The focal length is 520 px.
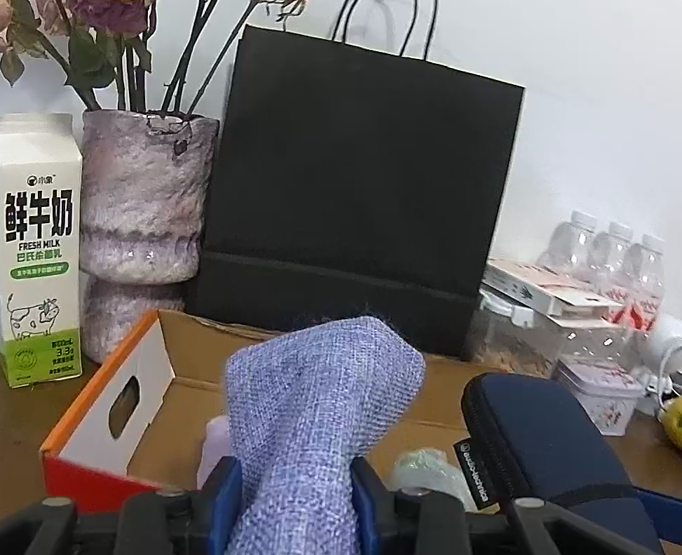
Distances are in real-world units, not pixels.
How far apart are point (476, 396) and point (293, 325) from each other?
0.284m

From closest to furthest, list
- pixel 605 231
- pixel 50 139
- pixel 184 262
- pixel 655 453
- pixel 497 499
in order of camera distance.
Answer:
pixel 497 499
pixel 50 139
pixel 184 262
pixel 655 453
pixel 605 231

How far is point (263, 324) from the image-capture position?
1.493 feet

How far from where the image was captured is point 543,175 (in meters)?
0.568

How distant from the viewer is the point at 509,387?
0.194 meters

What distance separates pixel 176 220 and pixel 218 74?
0.172 meters

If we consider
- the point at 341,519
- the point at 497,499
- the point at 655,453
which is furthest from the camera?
the point at 655,453

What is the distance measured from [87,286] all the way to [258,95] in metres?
0.234

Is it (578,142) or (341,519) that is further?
(578,142)

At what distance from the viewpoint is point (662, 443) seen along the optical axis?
0.529 m

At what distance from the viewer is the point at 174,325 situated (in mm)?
433

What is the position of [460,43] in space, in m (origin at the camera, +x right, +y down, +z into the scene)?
(0.131, -0.252, 0.514)

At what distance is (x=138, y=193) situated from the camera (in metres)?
0.396

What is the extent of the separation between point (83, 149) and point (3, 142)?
0.074 metres

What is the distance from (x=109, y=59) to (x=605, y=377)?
0.580 m

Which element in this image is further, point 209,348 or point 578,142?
point 578,142

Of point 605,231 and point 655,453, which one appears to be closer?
point 655,453

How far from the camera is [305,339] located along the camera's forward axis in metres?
0.188

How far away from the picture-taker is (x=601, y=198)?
58.2 centimetres

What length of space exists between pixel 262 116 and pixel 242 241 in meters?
0.106

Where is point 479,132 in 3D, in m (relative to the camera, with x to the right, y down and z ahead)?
(0.119, -0.126, 0.427)

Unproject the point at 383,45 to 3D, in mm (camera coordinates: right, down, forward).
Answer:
(48, -243, 507)

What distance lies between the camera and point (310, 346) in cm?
18.3
